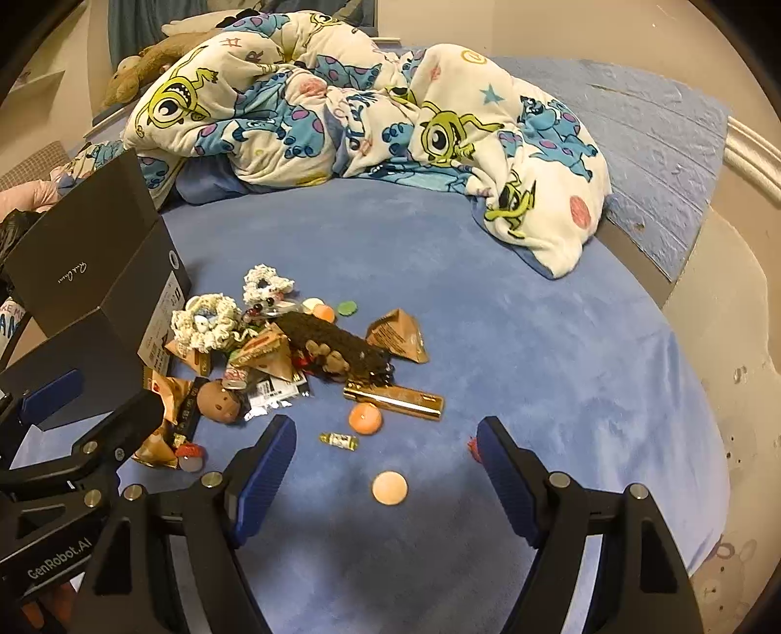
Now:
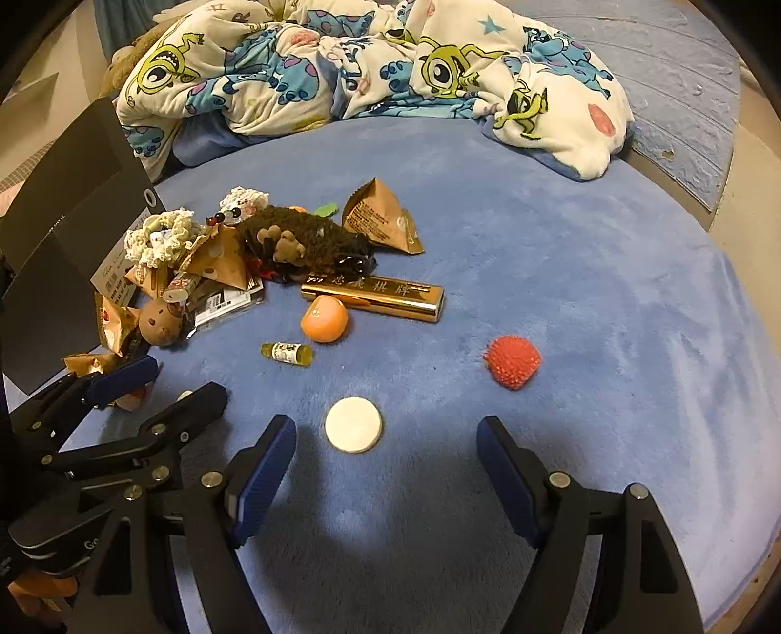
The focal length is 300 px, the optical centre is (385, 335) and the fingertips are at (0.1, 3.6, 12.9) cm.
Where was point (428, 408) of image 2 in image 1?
[435, 477]
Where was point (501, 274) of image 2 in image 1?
[483, 382]
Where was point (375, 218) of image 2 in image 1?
[396, 338]
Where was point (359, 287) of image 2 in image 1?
[387, 395]
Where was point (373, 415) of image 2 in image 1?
[402, 482]
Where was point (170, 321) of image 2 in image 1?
[233, 407]
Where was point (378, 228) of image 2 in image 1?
[397, 345]
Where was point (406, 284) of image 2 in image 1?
[420, 394]
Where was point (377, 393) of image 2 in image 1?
[403, 468]
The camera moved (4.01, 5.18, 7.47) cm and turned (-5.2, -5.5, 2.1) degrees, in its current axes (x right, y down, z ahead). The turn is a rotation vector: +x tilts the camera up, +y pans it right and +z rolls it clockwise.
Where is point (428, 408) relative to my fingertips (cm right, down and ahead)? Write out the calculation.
Same point in image 1: (435, 477)
Lens distortion: too large to triangulate
Depth ≈ 12.8 cm
Right of the camera = (x − centre x) × depth ÷ focal length = (428 − 385) × 12.8 ÷ 300 = 1.8 cm
Down from the camera = (y − centre y) × depth ÷ focal length = (408 − 335) × 12.8 ÷ 300 = 3.1 cm
Offset = (right, down, depth) − fingertips = (1.8, 3.1, 12.8) − (0.1, 3.6, 12.9) = (1.7, -0.5, -0.1) cm
If I closed now, would that point be between the fingertips? yes
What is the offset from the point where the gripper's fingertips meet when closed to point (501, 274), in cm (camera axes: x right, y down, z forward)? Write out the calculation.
Same point in image 1: (483, 382)
Lens distortion: too large to triangulate
Depth ≈ 16.7 cm
Right of the camera ≈ 6.9 cm
Down from the camera ≈ -3.7 cm
Offset = (right, down, depth) − fingertips = (6.9, -3.7, 16.7) − (0.1, 3.6, 12.9) = (6.8, -7.3, 3.8) cm
If I closed now, would that point be between the fingertips? no
